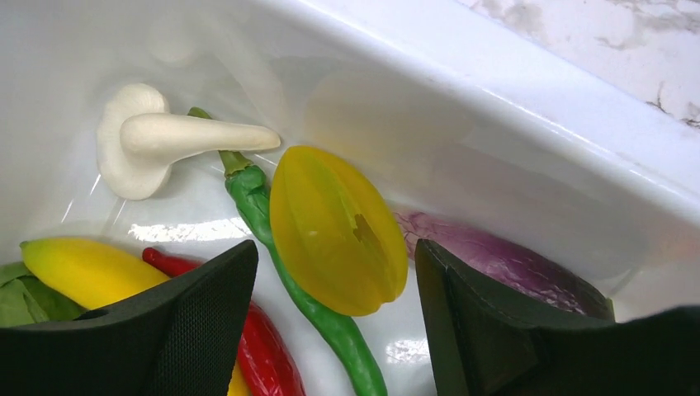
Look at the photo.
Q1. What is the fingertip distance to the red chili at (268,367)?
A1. 94 millimeters

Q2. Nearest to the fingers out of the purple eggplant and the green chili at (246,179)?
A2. the green chili

